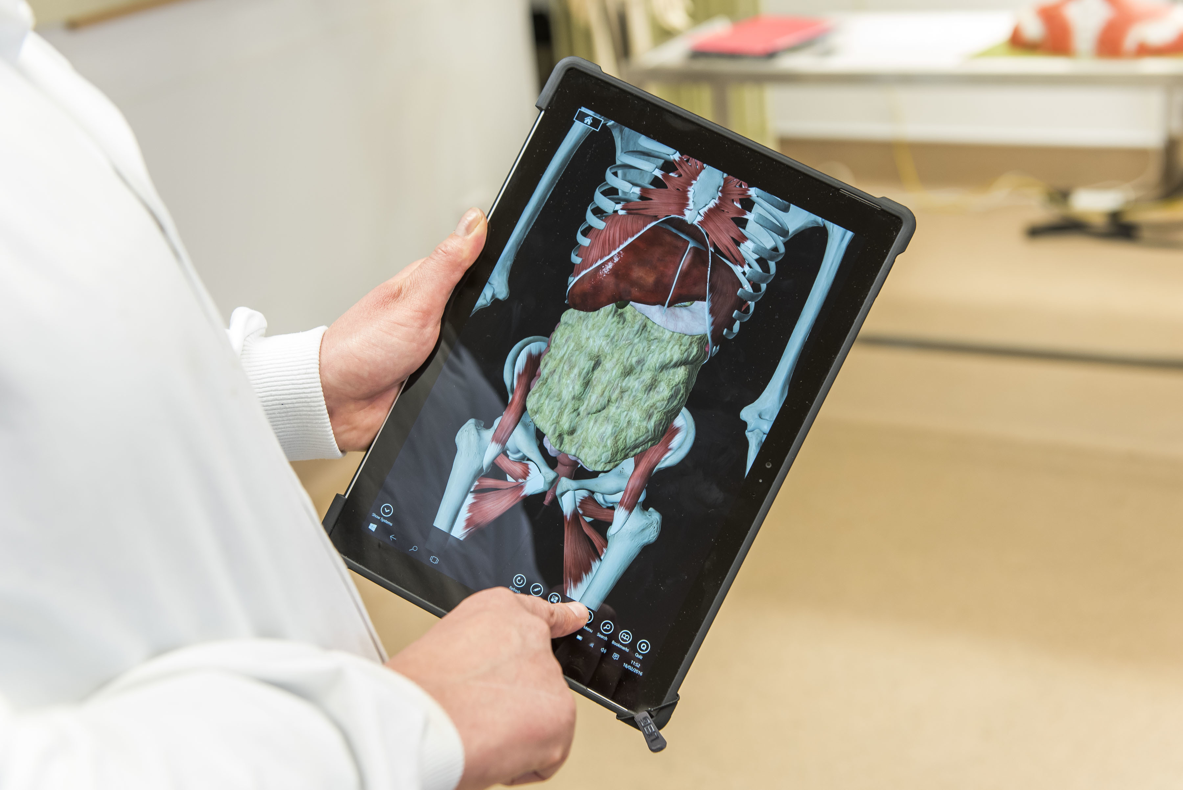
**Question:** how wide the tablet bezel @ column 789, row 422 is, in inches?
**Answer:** roughly 7.8 in

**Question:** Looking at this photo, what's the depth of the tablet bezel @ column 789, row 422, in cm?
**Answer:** roughly 71.0 cm

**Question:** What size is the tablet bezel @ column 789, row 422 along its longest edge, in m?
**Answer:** roughly 0.300 m

